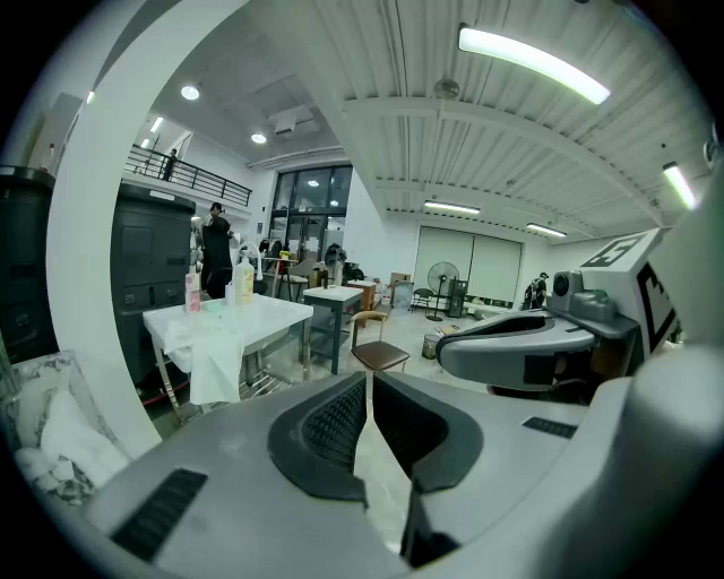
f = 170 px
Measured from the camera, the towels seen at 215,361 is 1.2 ft away.
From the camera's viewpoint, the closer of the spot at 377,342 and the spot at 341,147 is the spot at 377,342.
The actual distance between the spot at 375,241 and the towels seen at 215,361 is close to 16.7 ft.
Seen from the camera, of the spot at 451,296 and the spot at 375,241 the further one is the spot at 375,241.
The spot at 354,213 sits 16.8 ft from the camera.
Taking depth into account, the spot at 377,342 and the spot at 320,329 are 1.7 ft apart.
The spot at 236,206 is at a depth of 16.8 ft.
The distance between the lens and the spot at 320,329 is 5.0 ft.
